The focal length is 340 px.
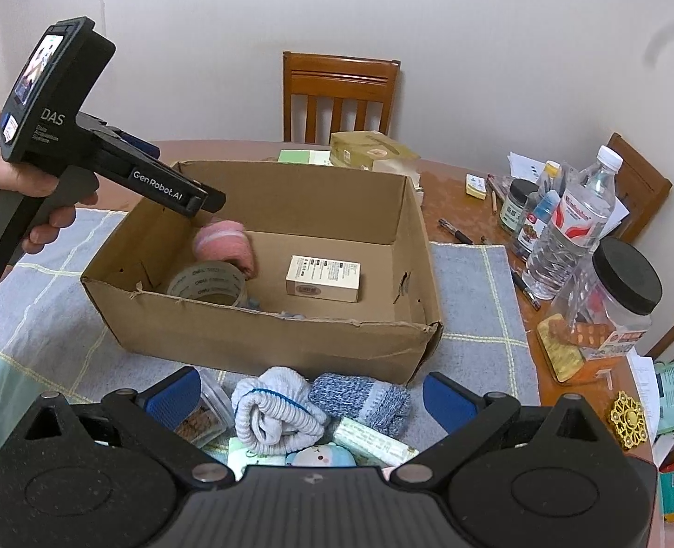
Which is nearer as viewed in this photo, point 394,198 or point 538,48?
point 394,198

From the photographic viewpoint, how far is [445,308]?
1.192ft

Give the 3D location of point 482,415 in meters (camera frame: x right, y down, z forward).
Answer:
(0.038, 0.035, 0.077)

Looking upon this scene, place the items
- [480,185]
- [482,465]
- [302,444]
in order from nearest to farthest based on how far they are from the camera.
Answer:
1. [482,465]
2. [302,444]
3. [480,185]

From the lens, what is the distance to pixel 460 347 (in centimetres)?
32.7

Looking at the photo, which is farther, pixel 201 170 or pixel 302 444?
pixel 201 170

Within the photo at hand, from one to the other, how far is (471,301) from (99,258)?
1.241 ft

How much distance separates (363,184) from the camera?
1.233 ft

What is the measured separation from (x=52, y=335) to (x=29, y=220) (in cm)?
20.6

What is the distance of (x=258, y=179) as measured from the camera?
1.240 feet

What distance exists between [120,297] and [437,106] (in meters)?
1.120

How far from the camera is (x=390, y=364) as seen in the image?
24.9 centimetres

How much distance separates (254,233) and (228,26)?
0.908 m

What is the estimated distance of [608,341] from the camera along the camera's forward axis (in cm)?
24.1

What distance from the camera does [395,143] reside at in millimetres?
495

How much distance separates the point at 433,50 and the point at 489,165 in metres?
0.467

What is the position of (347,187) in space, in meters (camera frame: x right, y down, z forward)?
(0.013, -0.097, 0.379)

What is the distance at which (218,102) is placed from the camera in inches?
42.21

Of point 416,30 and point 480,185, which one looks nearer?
point 480,185

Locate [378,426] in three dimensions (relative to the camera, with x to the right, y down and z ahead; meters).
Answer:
(0.030, 0.105, 0.224)

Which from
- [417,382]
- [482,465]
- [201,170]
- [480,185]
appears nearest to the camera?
[482,465]

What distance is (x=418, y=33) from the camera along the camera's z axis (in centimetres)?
86.3

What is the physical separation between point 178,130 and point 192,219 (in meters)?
0.979
